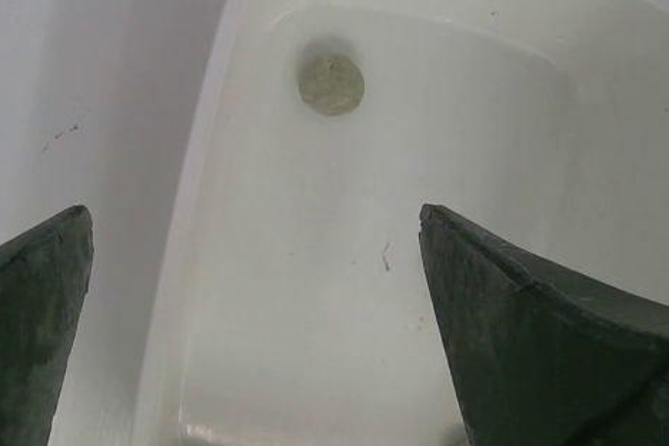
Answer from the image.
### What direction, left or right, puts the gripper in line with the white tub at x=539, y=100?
right

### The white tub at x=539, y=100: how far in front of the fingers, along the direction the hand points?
around 16.4 cm

